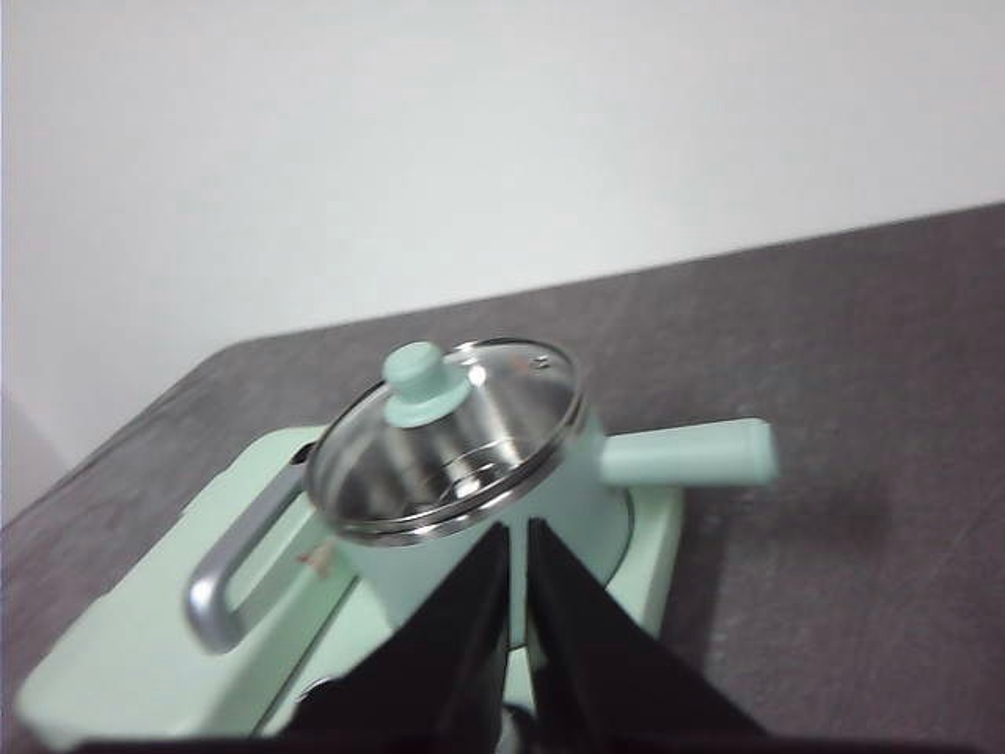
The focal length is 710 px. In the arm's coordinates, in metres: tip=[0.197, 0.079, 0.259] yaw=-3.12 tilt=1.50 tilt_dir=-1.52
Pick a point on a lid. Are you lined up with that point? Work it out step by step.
Lid: at (459, 428)
Going straight down, the gripper lands: below the image
Error right in the image ≈ -0.067 m
Error up in the image ≈ 0.222 m
Image right, in the arm's axes = (cos(yaw), sin(yaw)) = (cos(-3.12), sin(-3.12)) = (-1.000, -0.022)
Image up, in the arm's axes = (-sin(yaw), cos(yaw)) = (0.022, -1.000)
Move = error right × image right + error up × image up = -0.067 × (-1.000, -0.022) + 0.222 × (0.022, -1.000) = (0.072, -0.221) m
New position = tip + move = (0.197, 0.079) + (0.072, -0.221) = (0.269, -0.142) m
Distance to move = √(0.072² + (-0.221)²) = 0.232 m
Lined up (within 0.02 m)? 0.232 ≥ 0.02, so no
